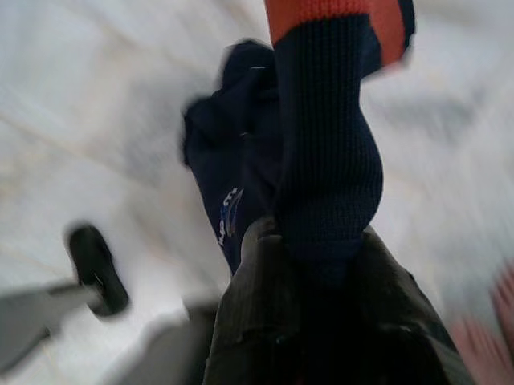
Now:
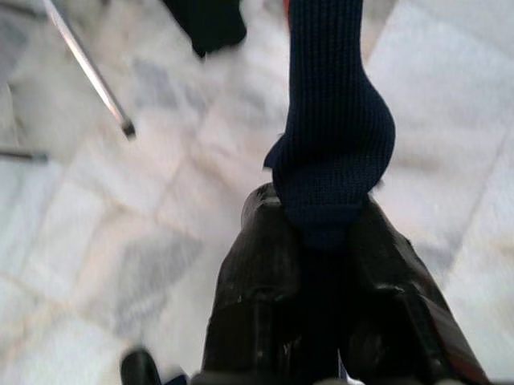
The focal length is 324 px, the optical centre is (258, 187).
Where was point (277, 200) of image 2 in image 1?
on the gripper
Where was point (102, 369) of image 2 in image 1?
[113, 207]
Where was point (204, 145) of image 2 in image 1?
out of view
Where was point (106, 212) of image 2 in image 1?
[103, 42]
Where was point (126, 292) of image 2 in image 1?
[134, 130]
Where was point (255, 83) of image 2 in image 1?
out of view
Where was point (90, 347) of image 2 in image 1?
[97, 186]
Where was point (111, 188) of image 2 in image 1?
[106, 13]
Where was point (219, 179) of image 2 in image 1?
[238, 10]
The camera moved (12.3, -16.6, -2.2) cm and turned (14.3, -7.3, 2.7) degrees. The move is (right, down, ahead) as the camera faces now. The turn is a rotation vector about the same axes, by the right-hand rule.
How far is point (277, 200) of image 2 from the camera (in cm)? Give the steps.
Match in image 1: it moves with the camera, so can't triangulate
Depth by eye ≈ 7.0 cm
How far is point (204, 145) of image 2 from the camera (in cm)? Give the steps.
Match in image 1: out of view, so can't triangulate
Depth by eye ≈ 76.5 cm
